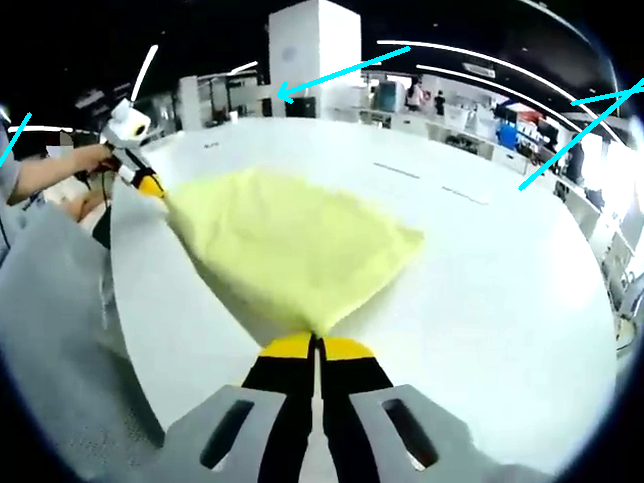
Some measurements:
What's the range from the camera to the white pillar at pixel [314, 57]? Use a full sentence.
The white pillar at pixel [314, 57] lies at roughly 2.111 m from the camera.
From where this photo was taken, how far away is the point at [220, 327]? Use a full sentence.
From the lens, the point at [220, 327] is about 0.166 m away.
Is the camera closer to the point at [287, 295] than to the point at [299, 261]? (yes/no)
yes
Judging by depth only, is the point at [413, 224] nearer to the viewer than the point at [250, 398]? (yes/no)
no
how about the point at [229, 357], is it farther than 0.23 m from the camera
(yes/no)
no
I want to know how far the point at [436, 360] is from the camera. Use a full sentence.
The point at [436, 360] lies at roughly 0.140 m from the camera.
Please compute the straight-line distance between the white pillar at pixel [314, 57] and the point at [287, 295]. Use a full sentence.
The actual distance between the white pillar at pixel [314, 57] and the point at [287, 295] is close to 3.157 m.
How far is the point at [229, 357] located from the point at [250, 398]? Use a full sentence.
Taking depth into account, the point at [229, 357] and the point at [250, 398] are 0.110 m apart.
